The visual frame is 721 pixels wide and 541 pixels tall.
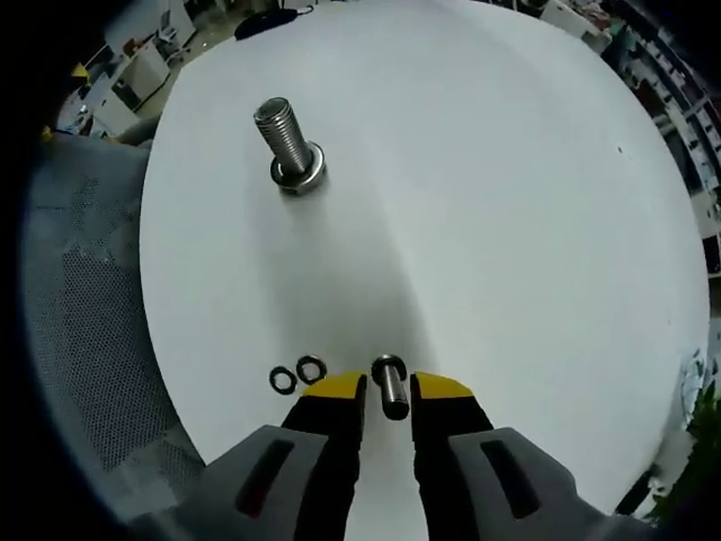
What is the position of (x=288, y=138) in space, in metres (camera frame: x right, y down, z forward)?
(-0.045, -0.067, 0.101)

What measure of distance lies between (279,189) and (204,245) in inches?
2.76

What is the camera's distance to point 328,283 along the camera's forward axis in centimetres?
13.7

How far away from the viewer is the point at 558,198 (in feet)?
0.490

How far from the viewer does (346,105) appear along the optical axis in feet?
0.519

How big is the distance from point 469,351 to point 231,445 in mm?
185

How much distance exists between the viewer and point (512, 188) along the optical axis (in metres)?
0.149

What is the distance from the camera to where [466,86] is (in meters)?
0.166

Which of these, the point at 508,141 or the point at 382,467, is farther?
the point at 508,141

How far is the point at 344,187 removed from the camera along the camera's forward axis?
146mm

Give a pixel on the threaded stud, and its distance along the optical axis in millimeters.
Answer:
[288, 141], 103 millimeters

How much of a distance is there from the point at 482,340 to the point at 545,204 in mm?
116

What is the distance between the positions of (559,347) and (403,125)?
0.661 ft

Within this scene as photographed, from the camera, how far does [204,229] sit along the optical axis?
0.141m

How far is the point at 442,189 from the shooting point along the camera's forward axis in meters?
0.147

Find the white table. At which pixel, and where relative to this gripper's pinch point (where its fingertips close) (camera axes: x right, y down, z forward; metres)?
(507, 225), offset (0.076, -0.086, 0.016)

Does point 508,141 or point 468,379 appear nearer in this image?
point 468,379

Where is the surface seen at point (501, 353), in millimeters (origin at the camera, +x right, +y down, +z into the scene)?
(78, 52, 131)
